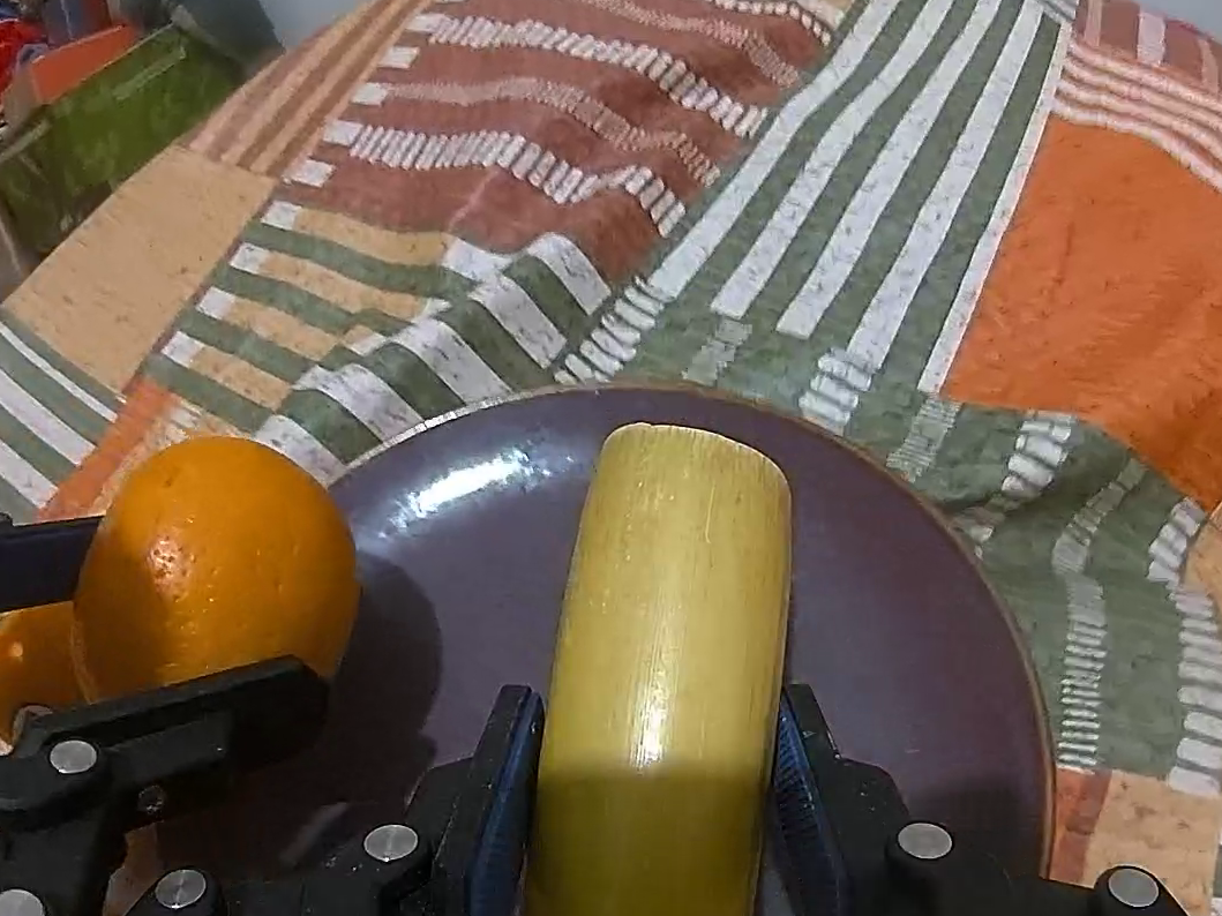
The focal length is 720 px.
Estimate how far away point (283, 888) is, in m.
0.070
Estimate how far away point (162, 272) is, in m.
0.254
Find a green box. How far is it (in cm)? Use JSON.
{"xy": [103, 128], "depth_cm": 82.8}
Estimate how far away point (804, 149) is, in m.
0.244
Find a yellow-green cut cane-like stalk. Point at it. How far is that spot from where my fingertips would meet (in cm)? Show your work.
Where the fingertips would meet: pixel (653, 732), depth: about 12.9 cm
Yellow-green cut cane-like stalk: pixel (657, 728), depth: about 9.7 cm
Ahead = object depth - fingertip depth = 9.7 - 12.9 = -3.2 cm
Right of the fingertips: about 0.0 cm
Down from the fingertips: about -1.0 cm
Straight-line distance = sqrt(ahead^2 + right^2 + down^2) = sqrt((-3.2)^2 + 0.0^2 + (-1.0)^2) = 3.4 cm
